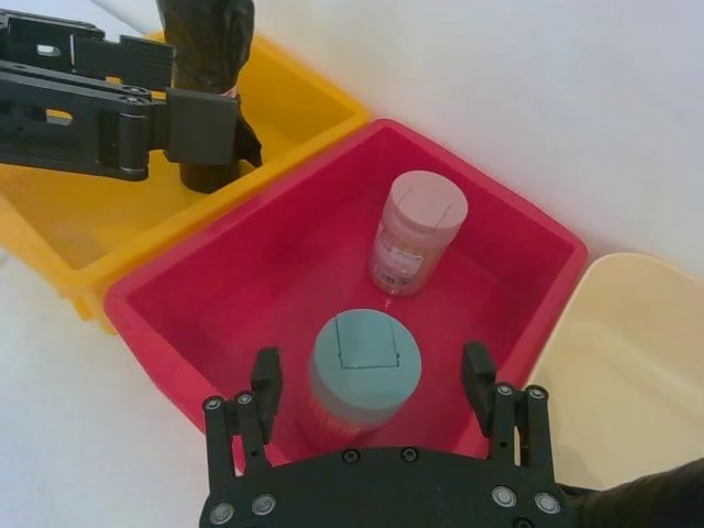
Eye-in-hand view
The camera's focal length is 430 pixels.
Is there a grey-lidded jar in this image? Answer yes or no.
yes
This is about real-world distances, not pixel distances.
What distance is there between the spot at (328,151) and the spot at (267,311)?
It comes to 116mm.
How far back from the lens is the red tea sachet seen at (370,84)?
I'd need a view that shows the red tea sachet, and this one doesn't.
Measure the spot at (678,333) to the spot at (343,314), straight line.
Around 251mm, point to point.
